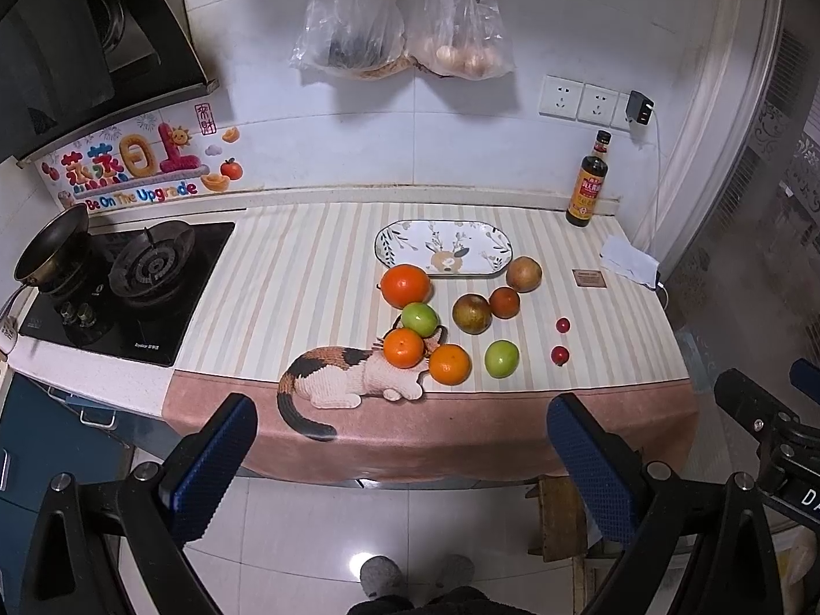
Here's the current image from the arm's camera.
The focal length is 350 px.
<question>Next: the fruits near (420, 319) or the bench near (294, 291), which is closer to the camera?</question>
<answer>The fruits is closer.</answer>
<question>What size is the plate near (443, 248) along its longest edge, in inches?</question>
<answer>Approximately 11.1 inches.</answer>
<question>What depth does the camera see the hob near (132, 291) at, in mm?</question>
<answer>It's 623 millimetres away.</answer>
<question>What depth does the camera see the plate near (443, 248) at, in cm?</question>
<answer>Depth: 71.7 centimetres.</answer>
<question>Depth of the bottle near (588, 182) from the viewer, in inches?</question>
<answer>Close to 26.9 inches.</answer>
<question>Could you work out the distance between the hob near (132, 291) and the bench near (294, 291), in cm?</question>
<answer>Around 39.3 centimetres, point to point.</answer>
